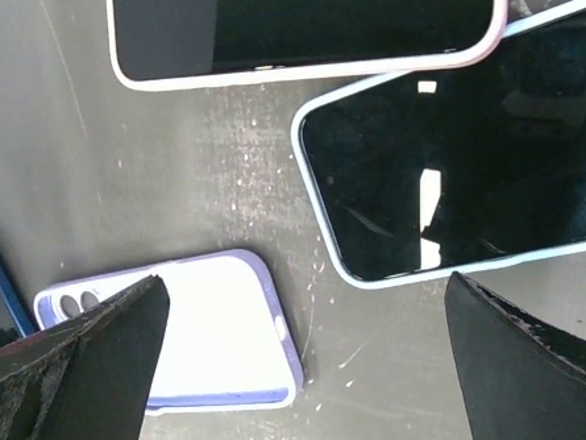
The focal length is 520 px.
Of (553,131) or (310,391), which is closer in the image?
(553,131)

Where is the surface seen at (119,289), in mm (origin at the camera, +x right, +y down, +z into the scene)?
(-90, 36, 273)

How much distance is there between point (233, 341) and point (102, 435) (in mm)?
147

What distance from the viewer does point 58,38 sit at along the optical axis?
9.68 inches

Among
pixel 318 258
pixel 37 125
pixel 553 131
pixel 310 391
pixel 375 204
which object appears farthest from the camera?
pixel 37 125

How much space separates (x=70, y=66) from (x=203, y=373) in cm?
16.3

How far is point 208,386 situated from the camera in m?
0.268

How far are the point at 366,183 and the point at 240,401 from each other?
0.450ft

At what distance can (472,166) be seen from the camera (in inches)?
6.66

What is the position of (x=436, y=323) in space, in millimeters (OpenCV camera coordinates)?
(57, 41, 203)

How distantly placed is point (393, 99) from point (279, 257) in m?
0.087

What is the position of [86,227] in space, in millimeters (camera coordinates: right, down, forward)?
(-107, 4, 273)

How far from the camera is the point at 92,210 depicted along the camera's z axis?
267mm

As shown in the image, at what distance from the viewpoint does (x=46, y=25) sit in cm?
24.7

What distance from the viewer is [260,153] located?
21.6 cm

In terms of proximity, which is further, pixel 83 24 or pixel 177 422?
pixel 177 422

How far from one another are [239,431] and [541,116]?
20.8 cm

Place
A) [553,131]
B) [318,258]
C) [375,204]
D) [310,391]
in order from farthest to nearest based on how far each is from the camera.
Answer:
[310,391] → [318,258] → [375,204] → [553,131]

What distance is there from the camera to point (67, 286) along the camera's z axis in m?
0.290

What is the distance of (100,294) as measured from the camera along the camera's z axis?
0.281 m

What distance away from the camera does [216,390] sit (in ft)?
0.874

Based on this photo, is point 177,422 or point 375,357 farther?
point 177,422

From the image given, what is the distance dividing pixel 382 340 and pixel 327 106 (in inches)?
3.93
